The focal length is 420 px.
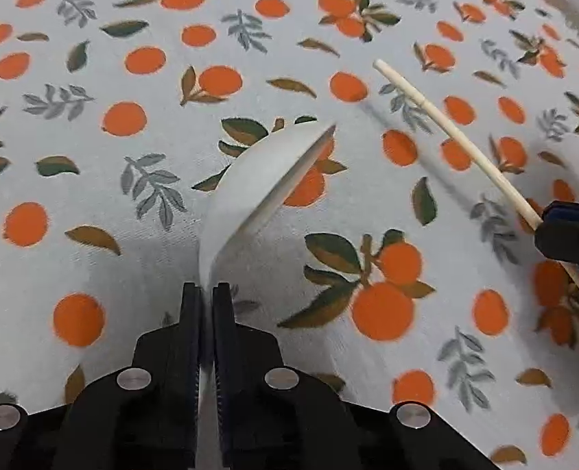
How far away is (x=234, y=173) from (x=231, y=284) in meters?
0.050

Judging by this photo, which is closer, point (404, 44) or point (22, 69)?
point (22, 69)

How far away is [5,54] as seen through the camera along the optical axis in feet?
0.609

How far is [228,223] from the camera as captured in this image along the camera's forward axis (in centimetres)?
12.5

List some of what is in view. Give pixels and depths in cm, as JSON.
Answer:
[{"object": "chopstick", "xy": [448, 127], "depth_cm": 18.2}, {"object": "orange-patterned tablecloth", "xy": [84, 14], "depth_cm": 20.7}, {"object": "white ceramic spoon", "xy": [263, 192], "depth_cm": 12.9}]

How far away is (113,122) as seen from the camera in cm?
18.0

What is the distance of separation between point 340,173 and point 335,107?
39 mm

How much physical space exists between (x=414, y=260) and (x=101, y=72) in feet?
0.586

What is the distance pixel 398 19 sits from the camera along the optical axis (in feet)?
0.814

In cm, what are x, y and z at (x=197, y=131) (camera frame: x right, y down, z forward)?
(-4.1, -4.8, 18.6)

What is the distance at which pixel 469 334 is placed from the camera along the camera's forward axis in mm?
171

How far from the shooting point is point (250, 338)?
9.9 cm

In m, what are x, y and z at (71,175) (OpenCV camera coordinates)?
(-0.095, -0.025, 0.166)

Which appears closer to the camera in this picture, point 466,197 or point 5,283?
point 5,283

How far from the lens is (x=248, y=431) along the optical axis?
0.239ft

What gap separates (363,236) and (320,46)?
0.116 metres

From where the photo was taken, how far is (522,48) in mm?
268

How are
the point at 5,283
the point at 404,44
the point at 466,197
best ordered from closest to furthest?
the point at 5,283 → the point at 466,197 → the point at 404,44
